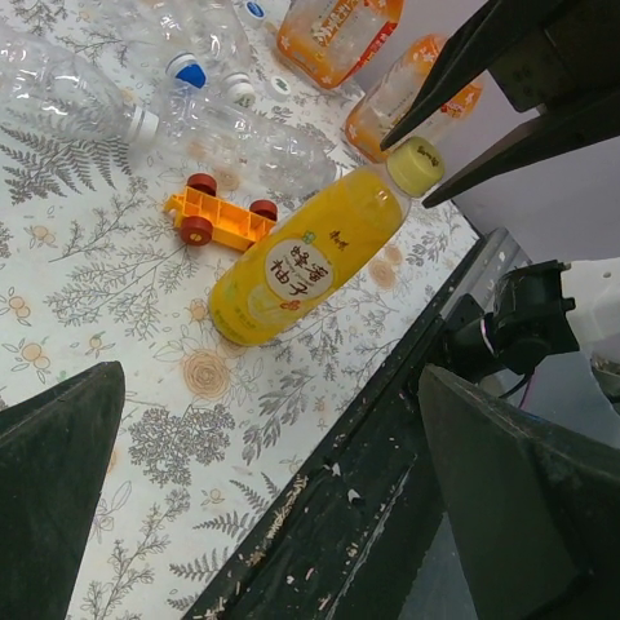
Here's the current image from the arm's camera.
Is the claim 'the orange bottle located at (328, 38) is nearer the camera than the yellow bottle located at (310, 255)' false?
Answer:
Yes
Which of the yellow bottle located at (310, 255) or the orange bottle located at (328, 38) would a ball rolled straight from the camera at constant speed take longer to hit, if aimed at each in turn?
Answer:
The orange bottle
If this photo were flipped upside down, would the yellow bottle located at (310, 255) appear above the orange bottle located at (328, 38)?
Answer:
Yes
